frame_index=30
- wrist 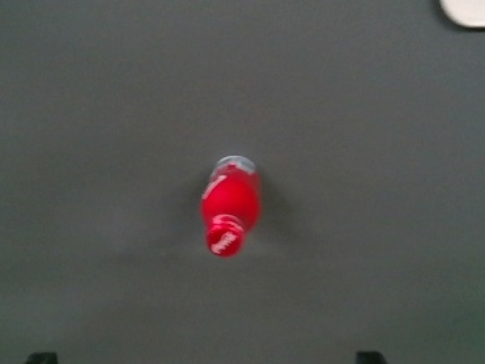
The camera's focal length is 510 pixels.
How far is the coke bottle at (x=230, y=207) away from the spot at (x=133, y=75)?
185 mm

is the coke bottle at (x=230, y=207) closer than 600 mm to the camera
yes

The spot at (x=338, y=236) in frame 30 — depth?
553 mm

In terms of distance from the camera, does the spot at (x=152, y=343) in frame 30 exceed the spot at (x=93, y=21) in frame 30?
yes

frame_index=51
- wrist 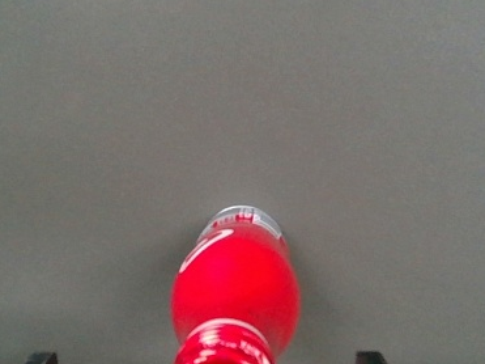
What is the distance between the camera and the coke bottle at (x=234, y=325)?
140 mm

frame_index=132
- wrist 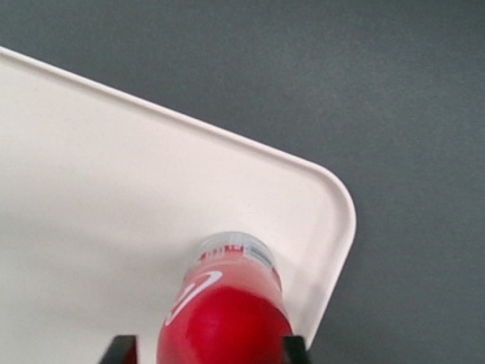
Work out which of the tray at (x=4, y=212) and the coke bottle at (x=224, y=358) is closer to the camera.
the coke bottle

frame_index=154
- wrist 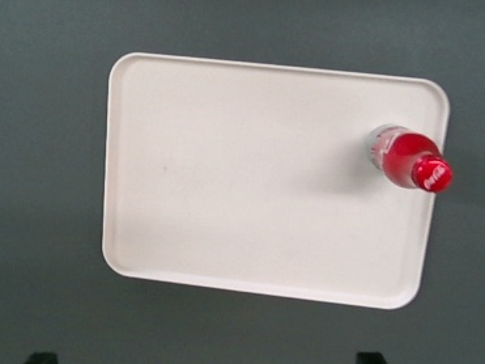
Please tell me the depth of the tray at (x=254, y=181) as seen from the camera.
581 mm

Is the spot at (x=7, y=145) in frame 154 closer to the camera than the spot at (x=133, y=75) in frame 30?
no

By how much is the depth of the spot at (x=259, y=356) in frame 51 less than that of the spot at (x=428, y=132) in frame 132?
151 mm

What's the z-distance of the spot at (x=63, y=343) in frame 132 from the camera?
288 mm

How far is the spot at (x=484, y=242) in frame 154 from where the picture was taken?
577 mm

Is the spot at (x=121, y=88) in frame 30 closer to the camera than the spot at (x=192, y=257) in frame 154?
yes

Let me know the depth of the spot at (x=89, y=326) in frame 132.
288 mm

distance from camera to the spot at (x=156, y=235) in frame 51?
301 mm

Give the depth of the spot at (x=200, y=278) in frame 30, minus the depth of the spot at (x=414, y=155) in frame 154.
145 mm

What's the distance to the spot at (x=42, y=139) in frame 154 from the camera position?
592 mm

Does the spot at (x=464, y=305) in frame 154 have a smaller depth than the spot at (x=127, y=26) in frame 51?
no

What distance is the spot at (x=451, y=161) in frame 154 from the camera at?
563 mm

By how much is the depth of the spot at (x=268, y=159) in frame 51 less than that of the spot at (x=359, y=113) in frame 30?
221 mm

